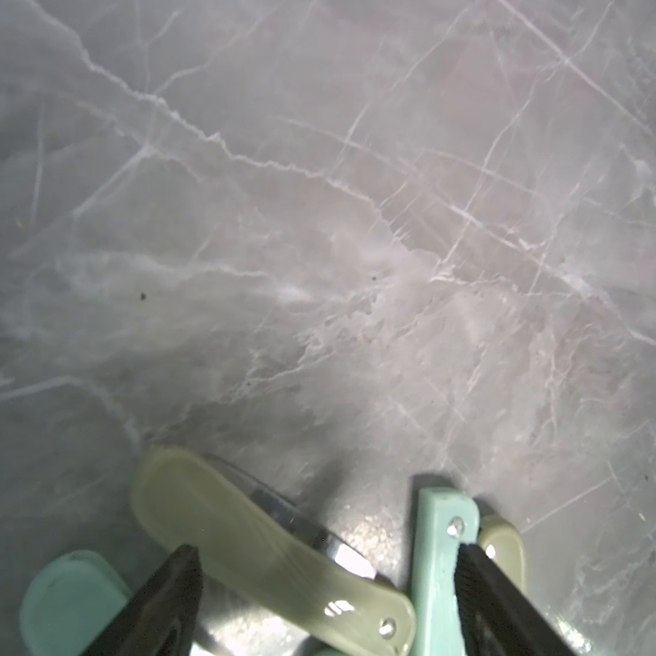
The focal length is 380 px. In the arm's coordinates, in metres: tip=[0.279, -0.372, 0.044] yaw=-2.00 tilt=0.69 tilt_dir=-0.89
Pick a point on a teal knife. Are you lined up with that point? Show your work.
Teal knife: pixel (434, 572)
Where the gripper would land if it went straight down: (304, 527)
Offset right in the image ≈ 0.045 m
Offset up in the image ≈ -0.017 m
Image right, in the arm's axes = (cos(yaw), sin(yaw)) = (cos(-2.00), sin(-2.00)) = (-0.416, -0.909)
Image up, in the arm's axes = (-sin(yaw), cos(yaw)) = (0.909, -0.416)
Move = offset right × image right + offset up × image up = 0.045 × (-0.416, -0.909) + (-0.017) × (0.909, -0.416) = (-0.034, -0.034) m
New position = tip + move = (0.279, -0.372) + (-0.034, -0.034) = (0.245, -0.406) m
Distance to move = √((-0.034)² + (-0.034)²) = 0.048 m
Lined up (within 0.02 m)? 0.048 ≥ 0.02, so no
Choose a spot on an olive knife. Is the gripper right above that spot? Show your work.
Olive knife: pixel (232, 531)
Where the gripper would land if it went straight down: (304, 527)
Offset right in the image ≈ -0.023 m
Offset up in the image ≈ 0.002 m
Image right, in the arm's axes = (cos(yaw), sin(yaw)) = (cos(-2.00), sin(-2.00)) = (-0.416, -0.909)
Image up, in the arm's axes = (-sin(yaw), cos(yaw)) = (0.909, -0.416)
Move = offset right × image right + offset up × image up = -0.023 × (-0.416, -0.909) + 0.002 × (0.909, -0.416) = (0.011, 0.020) m
New position = tip + move = (0.279, -0.372) + (0.011, 0.020) = (0.290, -0.352) m
Distance to move = √(0.011² + 0.020²) = 0.023 m
Lined up (within 0.02 m)? 0.023 ≥ 0.02, so no
